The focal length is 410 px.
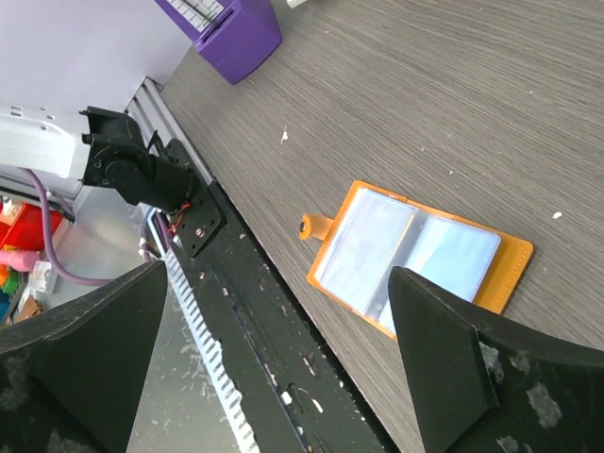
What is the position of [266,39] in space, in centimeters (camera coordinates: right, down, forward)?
(-4.4, -23.1, 50.0)

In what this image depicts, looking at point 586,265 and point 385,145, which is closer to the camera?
point 586,265

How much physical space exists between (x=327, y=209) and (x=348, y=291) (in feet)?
0.29

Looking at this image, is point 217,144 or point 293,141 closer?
point 293,141

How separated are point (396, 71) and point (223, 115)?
0.25m

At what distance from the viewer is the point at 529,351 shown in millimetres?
72

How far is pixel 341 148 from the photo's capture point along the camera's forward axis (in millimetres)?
402

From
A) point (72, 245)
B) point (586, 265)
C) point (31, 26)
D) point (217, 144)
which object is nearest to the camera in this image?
point (586, 265)

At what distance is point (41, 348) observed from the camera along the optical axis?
0.07 m

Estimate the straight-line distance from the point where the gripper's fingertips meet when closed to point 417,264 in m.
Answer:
0.19

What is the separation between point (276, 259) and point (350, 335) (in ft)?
0.38

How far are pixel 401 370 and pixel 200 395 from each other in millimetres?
229

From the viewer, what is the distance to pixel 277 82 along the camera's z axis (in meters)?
0.49

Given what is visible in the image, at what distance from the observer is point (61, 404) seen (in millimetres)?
79

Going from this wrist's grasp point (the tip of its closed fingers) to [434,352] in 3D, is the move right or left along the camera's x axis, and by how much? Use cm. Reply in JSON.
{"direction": "right", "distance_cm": 4.5}

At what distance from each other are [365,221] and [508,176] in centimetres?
11.2

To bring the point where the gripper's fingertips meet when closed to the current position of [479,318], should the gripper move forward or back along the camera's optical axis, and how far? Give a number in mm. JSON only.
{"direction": "back", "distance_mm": 54}

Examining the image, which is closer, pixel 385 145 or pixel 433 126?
pixel 433 126

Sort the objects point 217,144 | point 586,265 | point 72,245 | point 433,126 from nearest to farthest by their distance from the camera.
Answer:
1. point 586,265
2. point 433,126
3. point 217,144
4. point 72,245

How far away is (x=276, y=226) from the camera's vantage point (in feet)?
1.41

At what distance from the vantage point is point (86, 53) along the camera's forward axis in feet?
2.13

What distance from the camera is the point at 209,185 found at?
521mm

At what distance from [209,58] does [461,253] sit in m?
0.39

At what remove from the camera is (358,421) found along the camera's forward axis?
318mm

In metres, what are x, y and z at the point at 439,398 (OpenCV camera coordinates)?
(0.035, 0.043, 0.104)

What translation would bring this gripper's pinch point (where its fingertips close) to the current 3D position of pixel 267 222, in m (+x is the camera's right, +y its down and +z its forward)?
(-0.027, -0.022, 0.289)

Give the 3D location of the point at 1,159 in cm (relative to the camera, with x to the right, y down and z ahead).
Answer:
(-29.1, -6.4, 37.7)
